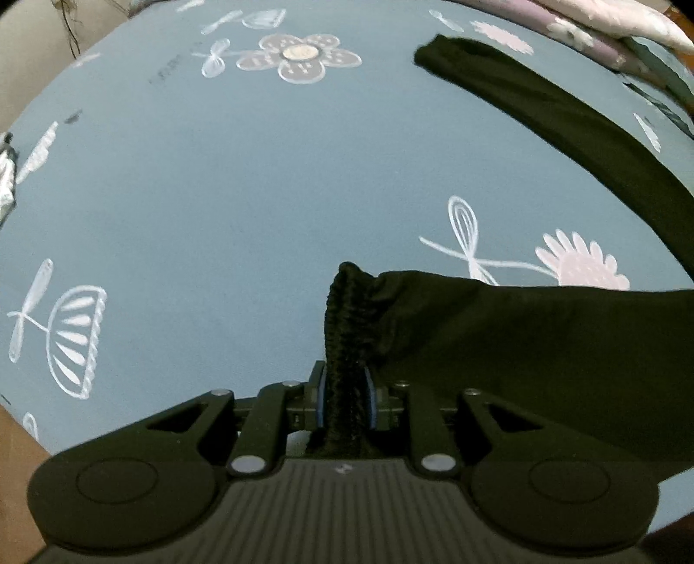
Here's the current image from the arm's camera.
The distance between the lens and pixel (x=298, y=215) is 0.269 m.
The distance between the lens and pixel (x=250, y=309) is 0.234 m.
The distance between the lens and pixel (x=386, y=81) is 0.355 m.
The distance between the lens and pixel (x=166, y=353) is 0.215 m.
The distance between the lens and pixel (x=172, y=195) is 0.272 m.
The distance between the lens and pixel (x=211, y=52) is 0.384 m.
